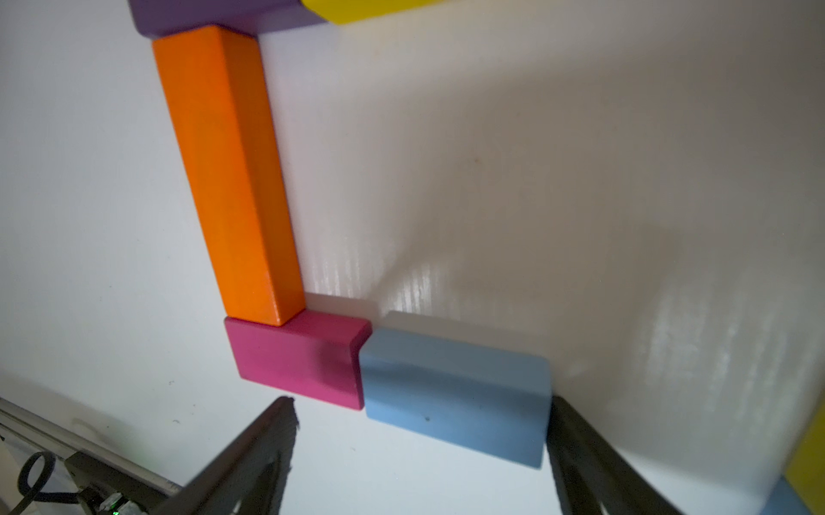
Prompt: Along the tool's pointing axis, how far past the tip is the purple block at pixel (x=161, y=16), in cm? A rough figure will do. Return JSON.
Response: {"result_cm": 4}

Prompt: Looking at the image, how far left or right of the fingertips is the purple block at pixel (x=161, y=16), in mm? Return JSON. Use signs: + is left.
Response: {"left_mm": 73}

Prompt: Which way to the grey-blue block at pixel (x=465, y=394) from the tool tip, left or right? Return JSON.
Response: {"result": "right"}

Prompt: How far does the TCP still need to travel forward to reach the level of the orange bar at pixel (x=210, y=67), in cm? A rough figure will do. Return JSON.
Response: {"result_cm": 3}

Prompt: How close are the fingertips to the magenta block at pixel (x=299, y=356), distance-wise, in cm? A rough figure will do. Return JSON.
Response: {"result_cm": 5}

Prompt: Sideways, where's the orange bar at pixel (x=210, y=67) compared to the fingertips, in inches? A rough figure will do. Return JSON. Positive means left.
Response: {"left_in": 2}

